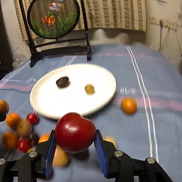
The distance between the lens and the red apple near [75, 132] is 98 mm.
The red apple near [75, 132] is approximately 40 mm in width.
